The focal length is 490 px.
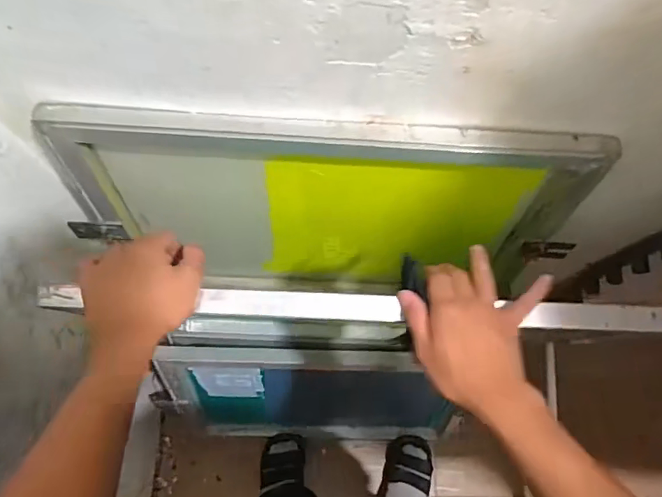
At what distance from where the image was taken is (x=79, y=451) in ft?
1.095

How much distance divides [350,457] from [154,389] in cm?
53.7

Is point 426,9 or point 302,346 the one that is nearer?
point 426,9

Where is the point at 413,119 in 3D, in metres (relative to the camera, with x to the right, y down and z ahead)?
(0.095, -0.149, 0.569)

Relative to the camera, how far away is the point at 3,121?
1.950 ft

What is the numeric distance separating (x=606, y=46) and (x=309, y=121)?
304 mm

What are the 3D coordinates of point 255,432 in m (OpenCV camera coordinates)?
(-0.197, 0.479, 1.280)

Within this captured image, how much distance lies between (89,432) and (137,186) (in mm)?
462

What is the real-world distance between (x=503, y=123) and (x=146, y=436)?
3.416ft

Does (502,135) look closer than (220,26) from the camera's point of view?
No

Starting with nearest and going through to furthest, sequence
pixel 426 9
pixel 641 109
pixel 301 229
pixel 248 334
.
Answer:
pixel 426 9 < pixel 641 109 < pixel 301 229 < pixel 248 334

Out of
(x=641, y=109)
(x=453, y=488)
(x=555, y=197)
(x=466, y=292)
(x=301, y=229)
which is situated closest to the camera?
(x=466, y=292)

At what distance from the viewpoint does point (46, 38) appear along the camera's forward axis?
0.474 m

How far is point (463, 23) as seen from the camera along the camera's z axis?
0.420 m

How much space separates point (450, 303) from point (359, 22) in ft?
0.866

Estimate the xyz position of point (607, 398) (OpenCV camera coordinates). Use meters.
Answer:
(0.798, 0.434, 1.418)

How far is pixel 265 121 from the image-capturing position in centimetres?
57.6

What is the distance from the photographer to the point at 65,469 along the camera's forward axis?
1.058 feet

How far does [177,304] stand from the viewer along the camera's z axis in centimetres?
45.3

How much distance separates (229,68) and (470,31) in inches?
9.23

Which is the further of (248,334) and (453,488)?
(453,488)

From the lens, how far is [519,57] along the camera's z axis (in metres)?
0.473

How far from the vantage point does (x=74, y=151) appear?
60.2 centimetres
